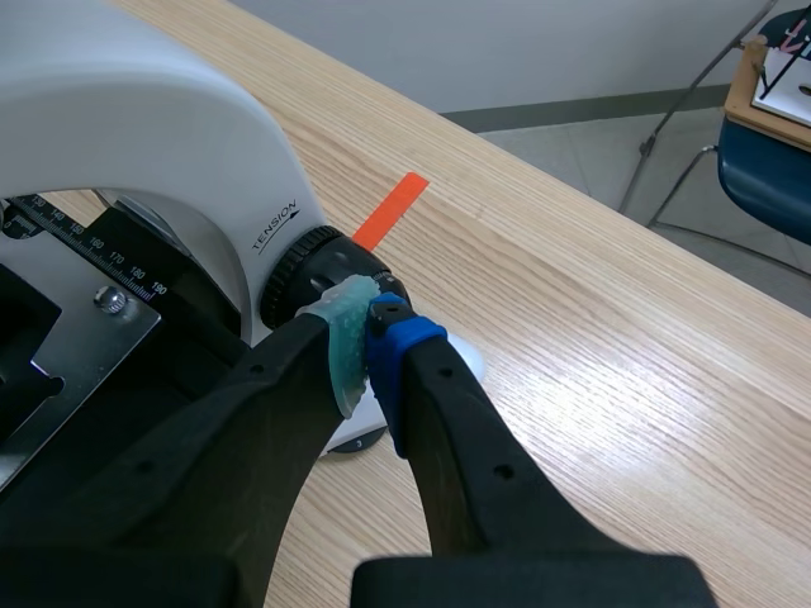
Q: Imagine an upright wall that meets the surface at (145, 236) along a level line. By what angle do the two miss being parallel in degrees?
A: 60
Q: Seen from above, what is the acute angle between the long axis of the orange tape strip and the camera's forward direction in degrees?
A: 34
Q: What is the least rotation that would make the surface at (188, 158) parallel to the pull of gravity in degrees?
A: 5
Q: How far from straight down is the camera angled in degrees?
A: 22
